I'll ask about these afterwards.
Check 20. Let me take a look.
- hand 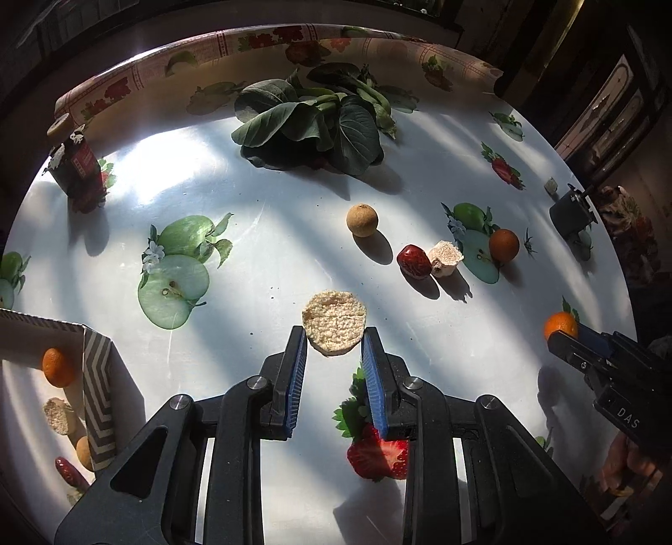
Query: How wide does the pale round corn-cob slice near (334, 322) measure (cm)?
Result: 2.9 centimeters.
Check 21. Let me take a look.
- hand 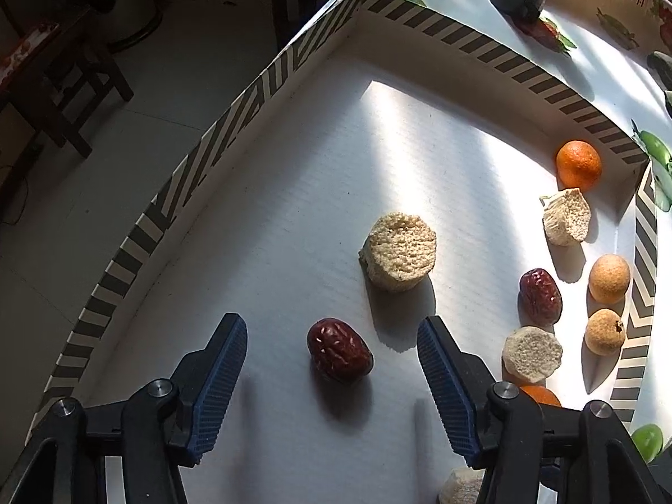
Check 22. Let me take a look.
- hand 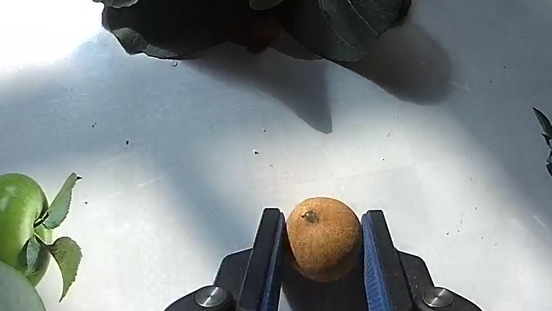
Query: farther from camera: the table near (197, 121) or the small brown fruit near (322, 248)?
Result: The table.
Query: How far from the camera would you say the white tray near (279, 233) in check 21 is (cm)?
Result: 15.0 centimeters.
